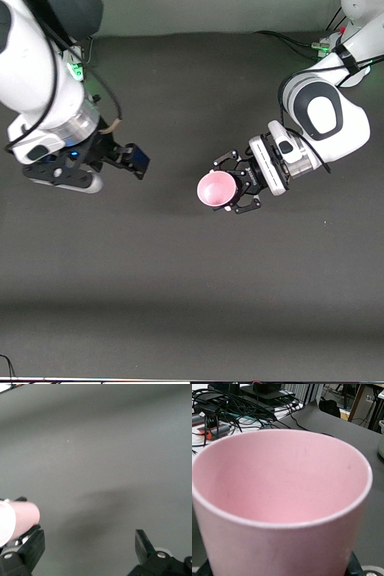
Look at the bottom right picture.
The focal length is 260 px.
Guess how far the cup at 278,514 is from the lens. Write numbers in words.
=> One hundred fifty millimetres
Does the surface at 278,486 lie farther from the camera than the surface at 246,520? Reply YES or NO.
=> YES
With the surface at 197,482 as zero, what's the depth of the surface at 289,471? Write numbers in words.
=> Thirty-five millimetres
